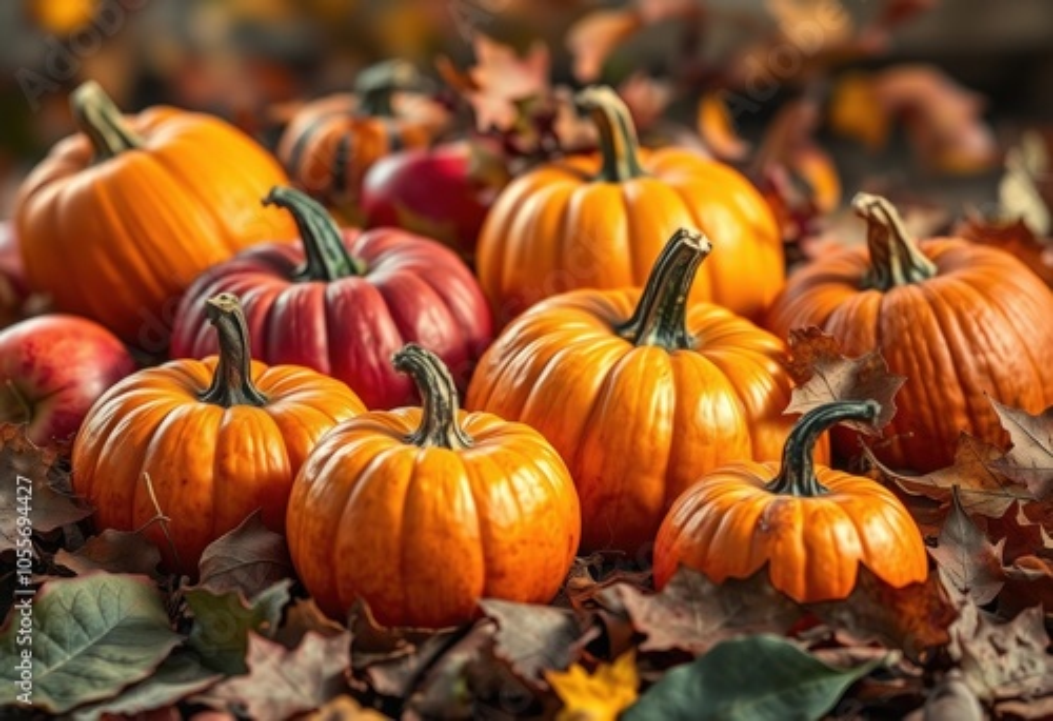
Is the breadth of the orange pumpkin @ (x=637, y=391) smaller than 0.048 meters? Return a boolean.
=> false
Next: overall length of the small orange pumpkin @ (x=626, y=222).
=> 0.113 meters
What's the camera depth reading for the red apple @ (x=434, y=192)?
=> 1.000 meters
check: width of the green leaf @ (x=232, y=622) < 0.06 meters? Return a boolean.
=> true
